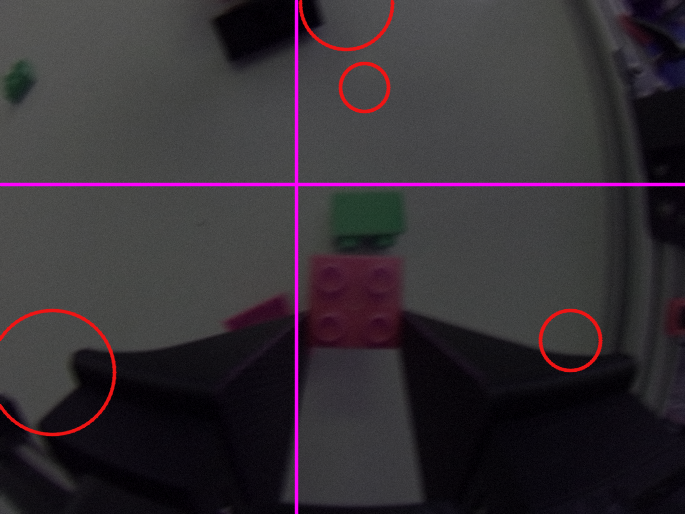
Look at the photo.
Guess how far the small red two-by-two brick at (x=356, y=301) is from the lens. The small red two-by-two brick at (x=356, y=301) appears at a camera distance of 107 mm.
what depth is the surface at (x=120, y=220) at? The z-distance from the camera to the surface at (x=120, y=220) is 161 mm.
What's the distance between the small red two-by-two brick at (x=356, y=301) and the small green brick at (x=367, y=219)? The straight-line distance between the small red two-by-two brick at (x=356, y=301) and the small green brick at (x=367, y=219) is 44 mm.
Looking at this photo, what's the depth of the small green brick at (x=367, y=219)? The scene depth at the small green brick at (x=367, y=219) is 138 mm.
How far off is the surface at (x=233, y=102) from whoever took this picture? Measured from the camera, the surface at (x=233, y=102) is 168 mm away.
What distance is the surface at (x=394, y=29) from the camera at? The surface at (x=394, y=29) lies at roughly 178 mm from the camera.
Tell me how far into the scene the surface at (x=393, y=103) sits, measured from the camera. Measured from the camera, the surface at (x=393, y=103) is 174 mm away.
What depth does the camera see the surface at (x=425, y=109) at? The surface at (x=425, y=109) is at a depth of 175 mm.
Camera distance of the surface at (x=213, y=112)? From the viewpoint of this photo, the surface at (x=213, y=112) is 167 mm away.
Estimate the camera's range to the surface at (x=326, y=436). The distance from the camera to the surface at (x=326, y=436) is 161 mm.
